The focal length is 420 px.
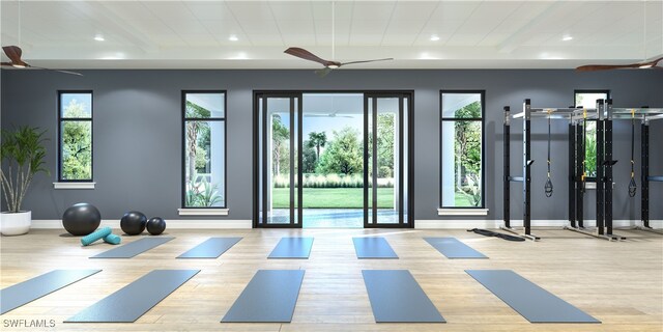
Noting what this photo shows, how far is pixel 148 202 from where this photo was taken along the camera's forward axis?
6.66 meters

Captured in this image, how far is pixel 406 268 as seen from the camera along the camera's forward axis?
13.3 feet

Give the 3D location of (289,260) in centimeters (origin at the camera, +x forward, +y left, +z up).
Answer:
(438, 44, -100)

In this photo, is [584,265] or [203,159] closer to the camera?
[584,265]

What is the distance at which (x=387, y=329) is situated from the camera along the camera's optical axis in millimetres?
2539

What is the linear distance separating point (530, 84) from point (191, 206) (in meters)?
5.81

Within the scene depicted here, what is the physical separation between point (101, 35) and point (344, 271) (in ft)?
14.8

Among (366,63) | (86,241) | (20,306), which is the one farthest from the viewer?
(366,63)

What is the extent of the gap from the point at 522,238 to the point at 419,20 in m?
3.19

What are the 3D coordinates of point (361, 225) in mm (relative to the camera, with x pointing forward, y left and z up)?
(7098, -503, -1015)

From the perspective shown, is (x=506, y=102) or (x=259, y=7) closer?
(x=259, y=7)

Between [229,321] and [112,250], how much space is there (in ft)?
9.65

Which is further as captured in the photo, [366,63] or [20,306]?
[366,63]

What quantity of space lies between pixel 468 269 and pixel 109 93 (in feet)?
19.5

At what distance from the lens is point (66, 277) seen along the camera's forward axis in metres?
3.68

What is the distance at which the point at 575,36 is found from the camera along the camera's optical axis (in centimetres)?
558

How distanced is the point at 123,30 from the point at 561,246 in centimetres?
608

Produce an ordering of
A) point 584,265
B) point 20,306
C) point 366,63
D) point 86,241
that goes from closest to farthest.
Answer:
point 20,306
point 584,265
point 86,241
point 366,63

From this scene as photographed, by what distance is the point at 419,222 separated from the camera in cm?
663

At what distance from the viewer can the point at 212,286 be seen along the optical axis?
3443 mm

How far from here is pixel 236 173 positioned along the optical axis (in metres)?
6.66

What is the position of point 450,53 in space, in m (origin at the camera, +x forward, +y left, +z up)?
(6.17, -1.76, 1.66)

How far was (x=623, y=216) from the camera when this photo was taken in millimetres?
6641
